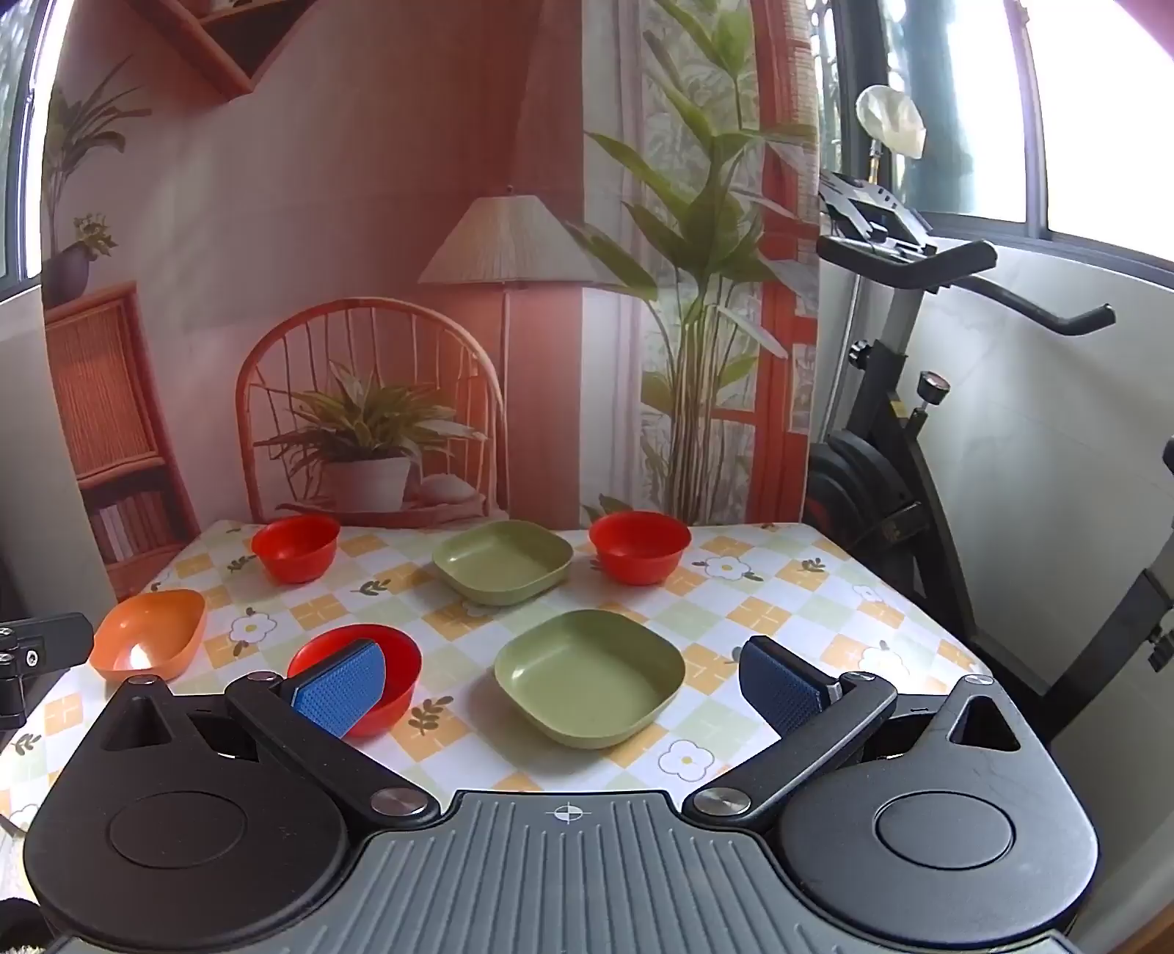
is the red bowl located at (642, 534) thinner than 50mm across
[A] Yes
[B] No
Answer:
[B] No
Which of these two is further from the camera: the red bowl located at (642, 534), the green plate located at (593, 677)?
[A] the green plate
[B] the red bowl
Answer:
[B] the red bowl
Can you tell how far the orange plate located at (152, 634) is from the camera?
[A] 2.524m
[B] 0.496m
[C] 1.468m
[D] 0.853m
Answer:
[B] 0.496m
